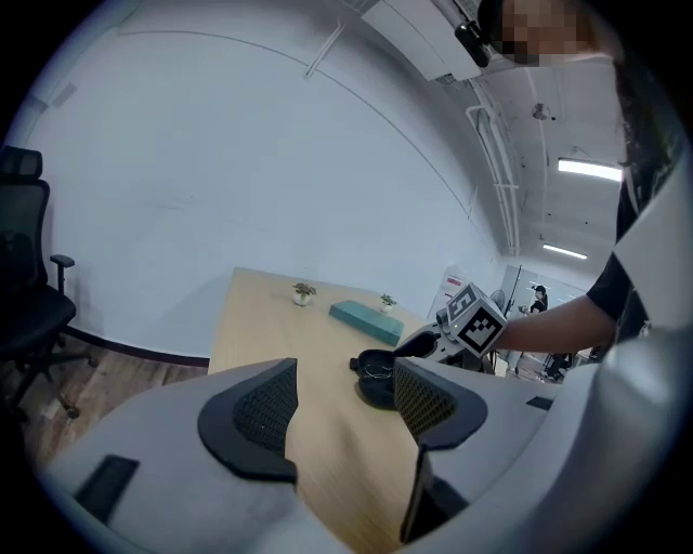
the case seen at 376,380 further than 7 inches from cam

yep

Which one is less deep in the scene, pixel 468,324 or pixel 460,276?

pixel 468,324

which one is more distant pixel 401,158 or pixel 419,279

pixel 419,279

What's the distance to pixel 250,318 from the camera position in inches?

15 inches

